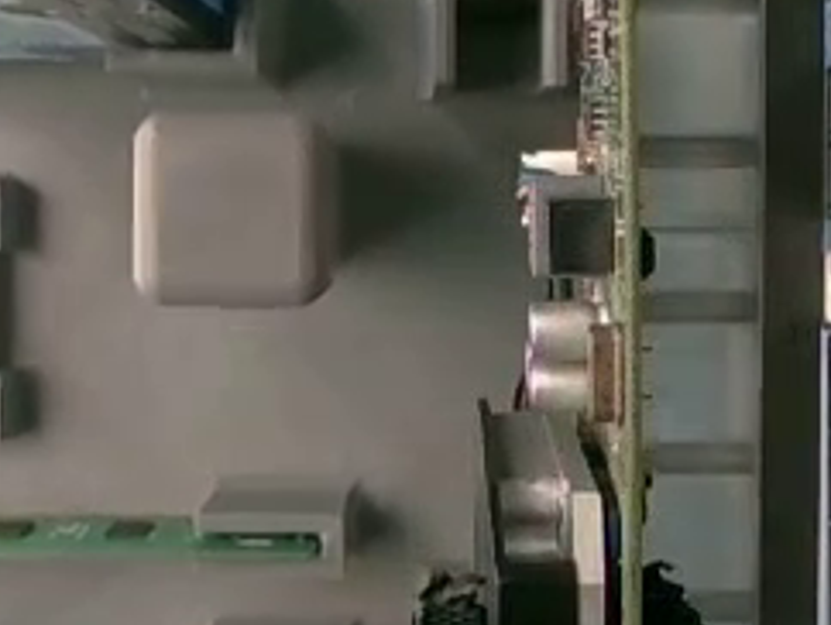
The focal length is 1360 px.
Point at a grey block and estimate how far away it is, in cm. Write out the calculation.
Pixel: (238, 207)
Opposite edges: (135, 207), (338, 207)
Size in the image = 338 - 135 = 203 px
Real size ~ 3.0 cm
Depth = focal length * real size / size in the image = 1360 * 3.0 / 203 = 20.1 cm
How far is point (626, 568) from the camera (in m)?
0.135
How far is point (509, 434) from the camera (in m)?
0.155
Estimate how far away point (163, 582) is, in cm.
34.5
